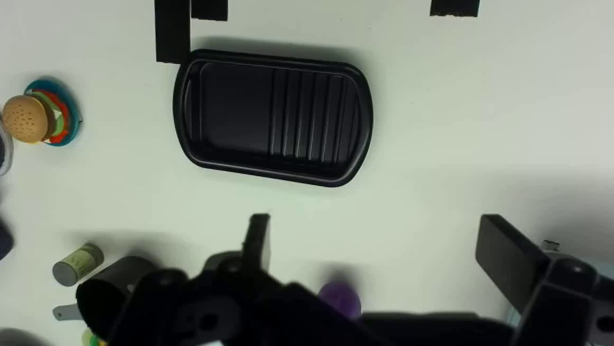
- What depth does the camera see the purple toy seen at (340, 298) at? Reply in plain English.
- That's 50.6 centimeters.
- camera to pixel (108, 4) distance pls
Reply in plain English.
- I'd estimate 50.2 centimeters.
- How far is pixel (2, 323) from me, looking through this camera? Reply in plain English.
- That's 73.6 centimeters.
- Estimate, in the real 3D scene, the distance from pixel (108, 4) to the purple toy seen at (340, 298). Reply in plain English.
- roughly 49.1 centimeters
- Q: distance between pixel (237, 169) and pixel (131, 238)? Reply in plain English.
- I'd say 23.8 centimeters.
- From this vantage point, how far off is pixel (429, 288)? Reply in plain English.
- 53.4 centimeters.
